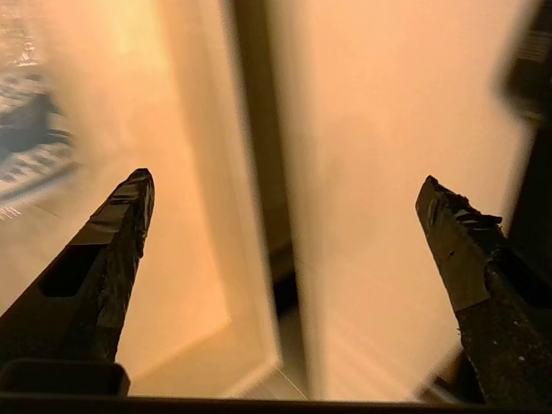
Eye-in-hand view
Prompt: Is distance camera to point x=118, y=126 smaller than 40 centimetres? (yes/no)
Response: Yes.

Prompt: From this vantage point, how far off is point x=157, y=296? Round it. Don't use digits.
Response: Twenty-eight centimetres.

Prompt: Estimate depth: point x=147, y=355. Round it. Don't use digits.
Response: Thirty centimetres.

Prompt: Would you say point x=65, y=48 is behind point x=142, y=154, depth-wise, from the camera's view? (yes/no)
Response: No.

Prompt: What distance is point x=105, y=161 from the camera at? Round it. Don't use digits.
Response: Twenty-one centimetres.

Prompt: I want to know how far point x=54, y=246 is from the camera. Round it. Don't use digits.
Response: Twenty-two centimetres.

